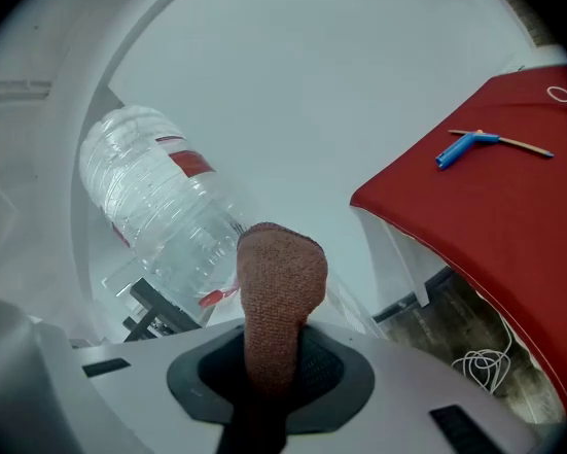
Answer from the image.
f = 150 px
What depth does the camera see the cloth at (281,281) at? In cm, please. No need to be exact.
That's 8 cm.

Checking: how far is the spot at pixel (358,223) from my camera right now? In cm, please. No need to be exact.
The spot at pixel (358,223) sits about 58 cm away.

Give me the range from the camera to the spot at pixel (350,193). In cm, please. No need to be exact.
Depth: 55 cm.

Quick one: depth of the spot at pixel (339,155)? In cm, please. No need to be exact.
It's about 51 cm away.

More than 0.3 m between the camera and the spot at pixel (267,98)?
Yes

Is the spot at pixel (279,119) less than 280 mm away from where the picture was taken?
No

